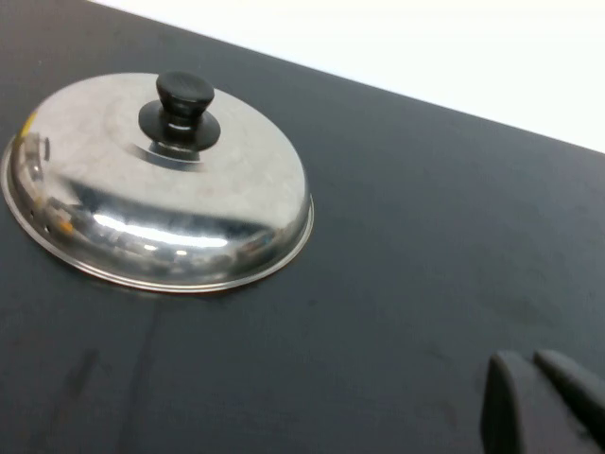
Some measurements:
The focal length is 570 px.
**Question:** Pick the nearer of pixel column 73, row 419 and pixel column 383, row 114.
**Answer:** Pixel column 73, row 419.

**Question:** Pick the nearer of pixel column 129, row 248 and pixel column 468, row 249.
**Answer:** Pixel column 129, row 248.

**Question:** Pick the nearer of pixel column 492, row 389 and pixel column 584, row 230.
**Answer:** Pixel column 492, row 389.

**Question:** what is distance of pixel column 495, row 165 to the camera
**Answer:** Around 475 millimeters.

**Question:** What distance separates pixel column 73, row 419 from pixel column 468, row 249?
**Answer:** Around 260 millimeters.

